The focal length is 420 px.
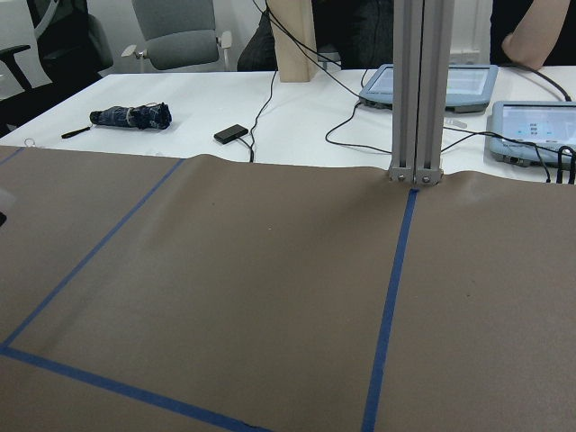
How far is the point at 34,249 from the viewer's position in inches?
23.37

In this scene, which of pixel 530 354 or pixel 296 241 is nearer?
pixel 530 354

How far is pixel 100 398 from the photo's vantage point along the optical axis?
1.298ft

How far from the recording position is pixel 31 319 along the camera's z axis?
488mm

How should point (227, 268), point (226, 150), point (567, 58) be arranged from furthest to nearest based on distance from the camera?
1. point (567, 58)
2. point (226, 150)
3. point (227, 268)

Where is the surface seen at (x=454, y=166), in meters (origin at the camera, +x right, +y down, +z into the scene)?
(0.313, -0.091, 0.780)

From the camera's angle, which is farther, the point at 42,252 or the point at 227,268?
the point at 42,252

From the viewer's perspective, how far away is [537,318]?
0.393 meters

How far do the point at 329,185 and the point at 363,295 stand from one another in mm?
209

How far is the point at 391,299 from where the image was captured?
17.11 inches

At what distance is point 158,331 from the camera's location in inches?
17.61

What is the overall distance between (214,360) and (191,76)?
47.39 inches

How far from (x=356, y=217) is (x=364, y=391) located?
0.238 metres

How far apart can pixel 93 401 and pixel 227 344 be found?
13.5 centimetres

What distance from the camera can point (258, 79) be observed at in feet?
4.225

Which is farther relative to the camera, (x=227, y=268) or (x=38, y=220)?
(x=38, y=220)

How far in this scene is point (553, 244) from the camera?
1.506 feet

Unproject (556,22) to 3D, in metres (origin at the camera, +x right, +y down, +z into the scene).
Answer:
(0.651, -0.467, 1.001)

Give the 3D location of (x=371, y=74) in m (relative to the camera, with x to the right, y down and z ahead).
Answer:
(0.239, -0.403, 1.194)

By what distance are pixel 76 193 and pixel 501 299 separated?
64.7 centimetres

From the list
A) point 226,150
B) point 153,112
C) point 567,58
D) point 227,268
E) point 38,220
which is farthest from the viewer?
point 567,58

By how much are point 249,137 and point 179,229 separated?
470mm

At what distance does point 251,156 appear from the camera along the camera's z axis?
3.029 ft
